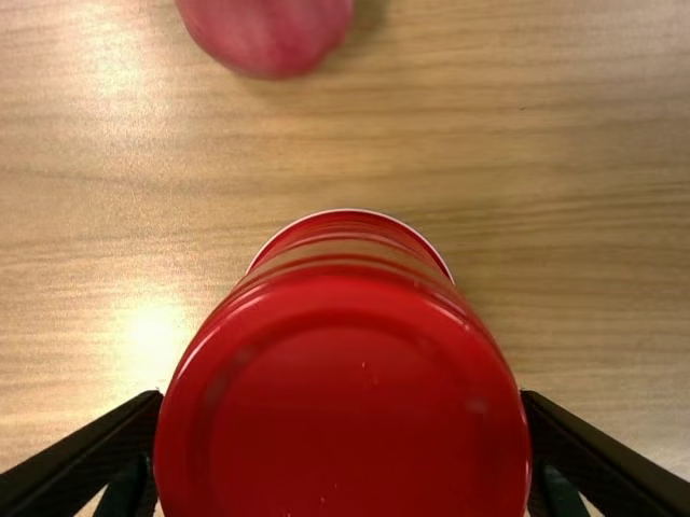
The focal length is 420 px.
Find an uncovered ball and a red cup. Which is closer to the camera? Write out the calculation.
Uncovered ball: at (264, 32), depth ≈ 13.7 cm
Red cup: at (345, 400), depth ≈ 7.1 cm
Depths: 7.1 < 13.7
Closer to the camera: red cup
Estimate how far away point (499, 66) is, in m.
0.17
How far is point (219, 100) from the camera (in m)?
0.18
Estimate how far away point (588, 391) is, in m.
0.18
